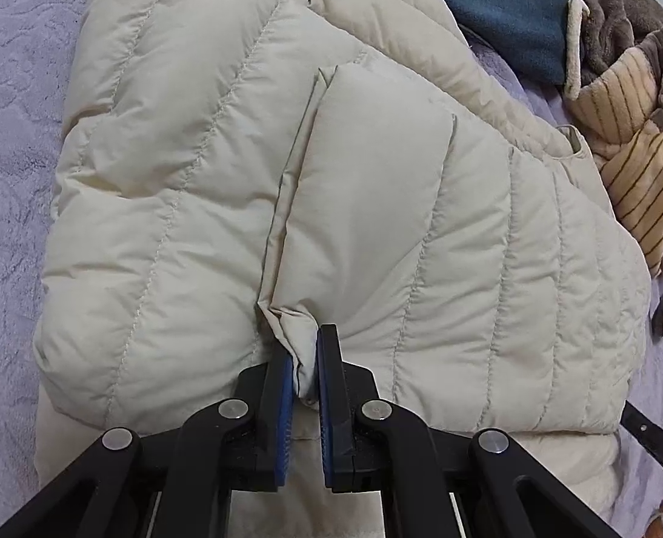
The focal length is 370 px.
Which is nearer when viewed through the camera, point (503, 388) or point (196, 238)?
point (196, 238)

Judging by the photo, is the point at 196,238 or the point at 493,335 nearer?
the point at 196,238

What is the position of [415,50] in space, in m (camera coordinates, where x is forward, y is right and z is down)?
(0.163, 0.045, -0.110)

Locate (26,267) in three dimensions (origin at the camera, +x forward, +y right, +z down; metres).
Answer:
(0.100, -0.107, 0.002)

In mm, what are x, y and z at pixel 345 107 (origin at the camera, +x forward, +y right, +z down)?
(116, 5, -54)

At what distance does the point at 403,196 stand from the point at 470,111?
103 mm

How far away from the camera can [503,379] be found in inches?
5.65

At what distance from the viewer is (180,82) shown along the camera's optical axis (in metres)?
0.091

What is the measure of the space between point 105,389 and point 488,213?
0.149 metres

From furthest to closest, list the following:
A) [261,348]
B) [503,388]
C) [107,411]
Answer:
[503,388] > [261,348] > [107,411]

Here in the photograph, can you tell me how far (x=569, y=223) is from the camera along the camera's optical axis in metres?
0.169

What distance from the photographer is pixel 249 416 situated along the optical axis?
0.074 meters

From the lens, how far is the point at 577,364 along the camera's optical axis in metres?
0.164

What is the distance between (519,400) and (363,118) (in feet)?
0.446

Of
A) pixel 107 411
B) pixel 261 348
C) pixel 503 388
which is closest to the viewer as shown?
pixel 107 411

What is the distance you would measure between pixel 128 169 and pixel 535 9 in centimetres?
37.5

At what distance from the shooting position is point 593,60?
29.0 cm

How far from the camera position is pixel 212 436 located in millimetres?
66

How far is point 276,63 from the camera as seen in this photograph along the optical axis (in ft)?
0.353

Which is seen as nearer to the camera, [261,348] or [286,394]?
[286,394]

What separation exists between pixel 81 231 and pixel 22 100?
81mm

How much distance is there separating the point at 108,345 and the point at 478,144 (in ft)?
0.514

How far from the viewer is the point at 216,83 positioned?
97 mm
